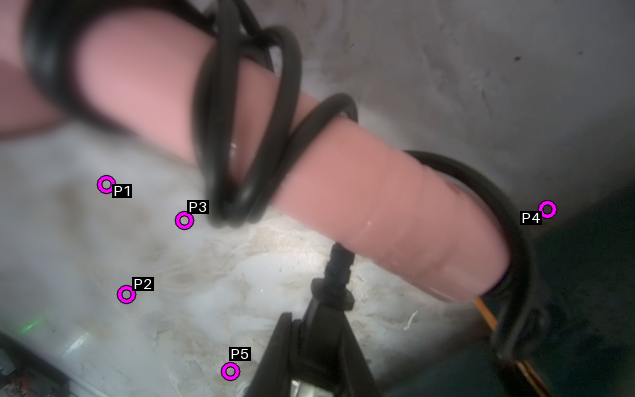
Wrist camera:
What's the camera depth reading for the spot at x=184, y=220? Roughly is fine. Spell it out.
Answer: Seventeen centimetres.
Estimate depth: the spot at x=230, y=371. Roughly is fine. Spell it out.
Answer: Twenty-one centimetres.
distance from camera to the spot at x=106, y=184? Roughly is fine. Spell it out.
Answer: Eighteen centimetres.
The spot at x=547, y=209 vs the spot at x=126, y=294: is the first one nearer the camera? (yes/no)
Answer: Yes.
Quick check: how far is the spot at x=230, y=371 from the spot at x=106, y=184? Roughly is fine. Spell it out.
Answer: Nineteen centimetres.
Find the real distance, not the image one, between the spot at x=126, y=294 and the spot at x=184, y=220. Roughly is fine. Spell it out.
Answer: Eleven centimetres.
